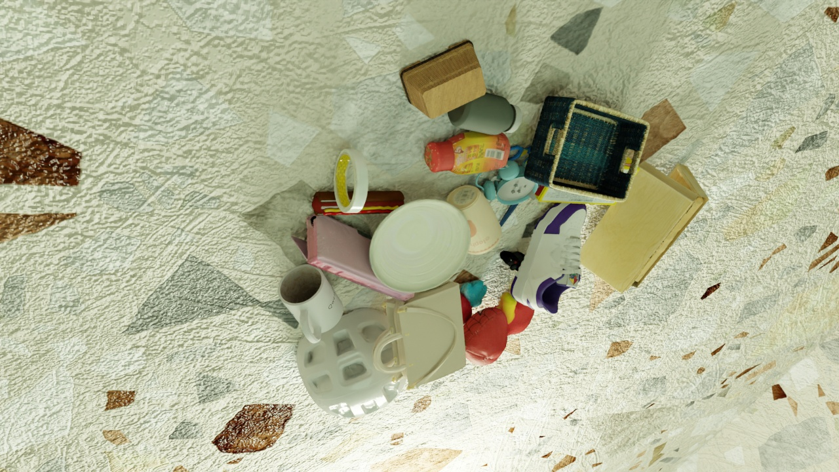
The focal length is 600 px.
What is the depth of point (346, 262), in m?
0.99
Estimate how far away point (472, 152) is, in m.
0.94
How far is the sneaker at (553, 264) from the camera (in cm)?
117.3
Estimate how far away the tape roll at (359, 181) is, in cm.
88.6
